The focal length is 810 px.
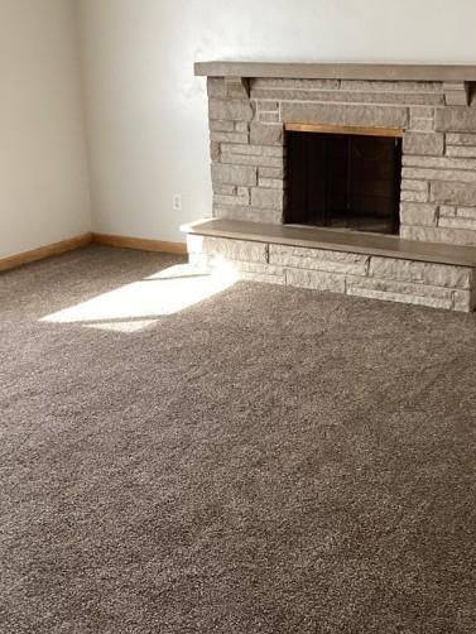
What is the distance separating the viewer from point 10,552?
2417 millimetres

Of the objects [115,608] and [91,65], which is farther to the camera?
[91,65]

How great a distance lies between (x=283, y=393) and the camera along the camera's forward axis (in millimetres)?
3376

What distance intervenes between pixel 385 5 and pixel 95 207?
2.58m

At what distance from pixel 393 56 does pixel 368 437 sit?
2452 millimetres

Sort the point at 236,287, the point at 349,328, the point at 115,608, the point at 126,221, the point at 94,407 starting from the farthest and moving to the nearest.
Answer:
the point at 126,221 → the point at 236,287 → the point at 349,328 → the point at 94,407 → the point at 115,608

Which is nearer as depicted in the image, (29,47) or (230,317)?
(230,317)

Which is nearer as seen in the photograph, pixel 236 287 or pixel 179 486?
pixel 179 486

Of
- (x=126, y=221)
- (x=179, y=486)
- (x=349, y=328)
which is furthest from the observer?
(x=126, y=221)

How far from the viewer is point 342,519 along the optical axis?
251cm

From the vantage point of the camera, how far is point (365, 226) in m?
4.96

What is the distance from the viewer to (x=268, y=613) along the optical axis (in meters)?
2.13

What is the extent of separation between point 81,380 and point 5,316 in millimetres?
1093

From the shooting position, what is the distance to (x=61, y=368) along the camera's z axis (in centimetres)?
373

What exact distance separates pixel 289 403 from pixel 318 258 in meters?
1.55

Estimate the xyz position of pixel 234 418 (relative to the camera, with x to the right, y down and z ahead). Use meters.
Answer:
(-0.01, 0.40, 3.17)

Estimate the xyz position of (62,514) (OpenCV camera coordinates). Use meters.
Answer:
(-0.55, 0.62, 2.59)

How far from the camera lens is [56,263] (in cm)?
547

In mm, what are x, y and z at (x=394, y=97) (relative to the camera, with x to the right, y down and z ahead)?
(875, -1225, 4448)

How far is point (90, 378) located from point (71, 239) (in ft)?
8.04

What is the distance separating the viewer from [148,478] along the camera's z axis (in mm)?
2778

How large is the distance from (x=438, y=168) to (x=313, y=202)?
1.01 meters

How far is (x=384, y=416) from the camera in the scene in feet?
10.4
